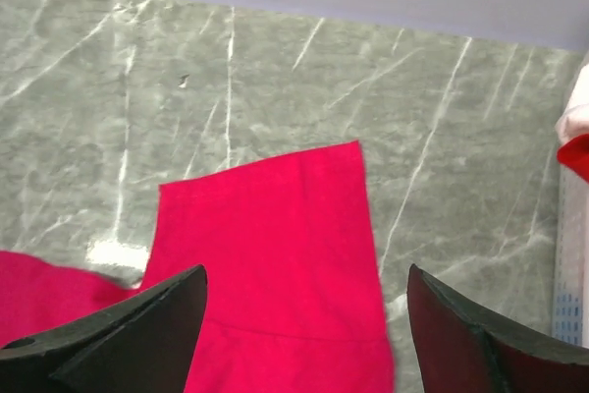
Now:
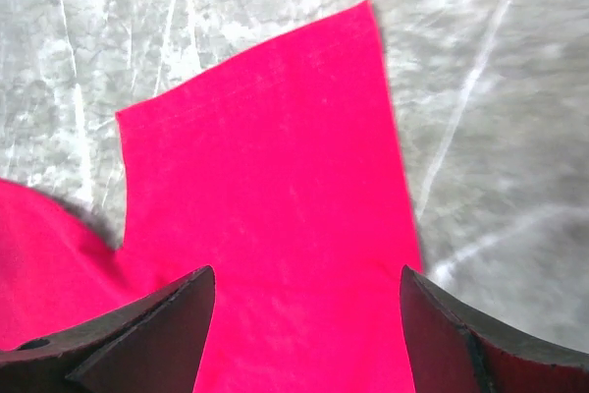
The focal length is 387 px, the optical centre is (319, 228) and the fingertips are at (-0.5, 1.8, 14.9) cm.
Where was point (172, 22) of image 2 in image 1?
[214, 117]
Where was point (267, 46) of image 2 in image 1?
[288, 157]
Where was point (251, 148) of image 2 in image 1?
[264, 224]
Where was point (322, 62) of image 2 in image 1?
[324, 173]
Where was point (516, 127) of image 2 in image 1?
[443, 203]
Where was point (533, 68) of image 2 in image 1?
[450, 169]
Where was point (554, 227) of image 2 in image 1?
[472, 269]
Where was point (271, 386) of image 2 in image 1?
out of view
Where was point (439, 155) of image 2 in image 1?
[395, 218]
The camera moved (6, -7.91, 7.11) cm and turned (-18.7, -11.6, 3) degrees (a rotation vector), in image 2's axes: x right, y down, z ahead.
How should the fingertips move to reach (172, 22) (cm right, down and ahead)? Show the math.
Same point in image 1: (214, 117)
Lens distortion: small
Without the rotation = (214, 117) rotated by (18.7, 11.6, -3) degrees = (275, -28)
Disparity in x = 275 − 172 = 103 px
Pixels from centre = 275 − 319 = -44 px
Depth = (focal length × move right − pixels from centre × move ahead) / disparity = (387 × 6 − (-44) × 7.11) / 103 = (2322 − (-312.84)) / 103 = 2634.84 / 103 = 25.6 cm
Right of the camera ≈ -9.8 cm
Down from the camera ≈ -13.9 cm
From the fingertips = (right, down, depth) − fingertips = (-9.8, -13.9, 25.6) − (-0.5, 1.8, 14.9) = (-9.3, -15.7, 10.7) cm
Between the fingers? no
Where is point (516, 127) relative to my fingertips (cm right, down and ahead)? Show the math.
Same point in image 1: (443, 203)
Lens distortion: small
Without the rotation = (443, 203) rotated by (18.7, 11.6, -3) degrees = (548, 48)
Disparity in y = 48 − 127 = -79 px
Pixels from centre = 48 − 228 = -180 px
Depth = (focal length × move down − pixels from centre × move ahead) / disparity = (387 × (-7.91) − (-180) × 7.11) / (-79) = (-3061.17 − (-1279.8)) / (-79) = -1781.37 / (-79) = 22.5 cm
Right of the camera ≈ 11.6 cm
Down from the camera ≈ -6.0 cm
From the fingertips = (right, down, depth) − fingertips = (11.6, -6.0, 22.5) − (-0.5, 1.8, 14.9) = (12.1, -7.8, 7.6) cm
Between the fingers? no
